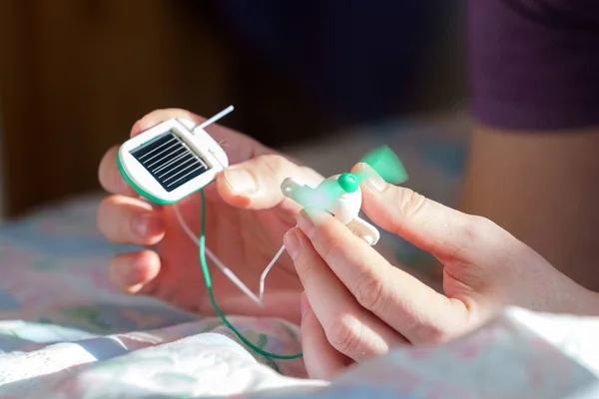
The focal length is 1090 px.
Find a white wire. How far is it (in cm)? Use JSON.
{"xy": [228, 269], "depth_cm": 49.3}
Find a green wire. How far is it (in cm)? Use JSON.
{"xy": [212, 295], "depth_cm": 46.8}
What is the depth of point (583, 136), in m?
0.56
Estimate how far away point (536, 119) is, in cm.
55.6
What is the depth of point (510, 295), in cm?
39.3
